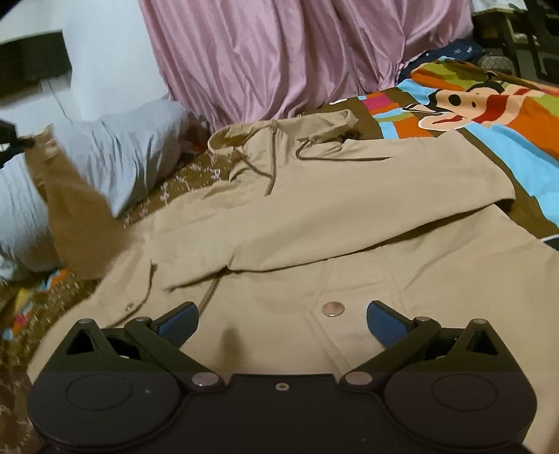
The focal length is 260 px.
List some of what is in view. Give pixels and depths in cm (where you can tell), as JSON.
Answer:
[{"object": "bed", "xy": [516, 139]}, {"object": "darker brown zipper", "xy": [270, 174], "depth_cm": 42.8}, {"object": "coppery snap", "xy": [333, 308], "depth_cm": 16.8}, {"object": "tan jacket", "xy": [349, 223]}]

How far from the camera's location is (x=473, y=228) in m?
0.16

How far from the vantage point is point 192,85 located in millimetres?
1062

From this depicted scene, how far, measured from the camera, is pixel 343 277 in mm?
192

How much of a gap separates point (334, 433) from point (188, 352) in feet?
0.56

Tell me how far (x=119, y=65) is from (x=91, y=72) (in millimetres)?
300

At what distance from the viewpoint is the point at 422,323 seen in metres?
0.08

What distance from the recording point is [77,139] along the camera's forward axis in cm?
65.2

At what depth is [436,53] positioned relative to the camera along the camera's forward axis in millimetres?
787

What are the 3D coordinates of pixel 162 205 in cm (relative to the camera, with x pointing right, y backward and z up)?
(-30.6, -61.2, 8.8)

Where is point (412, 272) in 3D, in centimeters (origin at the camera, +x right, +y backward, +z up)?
(9.0, -16.6, -2.2)

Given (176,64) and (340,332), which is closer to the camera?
(340,332)

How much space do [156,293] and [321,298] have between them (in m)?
0.20

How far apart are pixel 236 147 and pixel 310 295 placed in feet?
1.19

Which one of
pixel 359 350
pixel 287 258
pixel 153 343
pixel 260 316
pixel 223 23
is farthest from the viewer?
pixel 223 23

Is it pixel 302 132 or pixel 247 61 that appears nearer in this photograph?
pixel 302 132

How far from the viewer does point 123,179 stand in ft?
2.35

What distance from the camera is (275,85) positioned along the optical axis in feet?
2.79
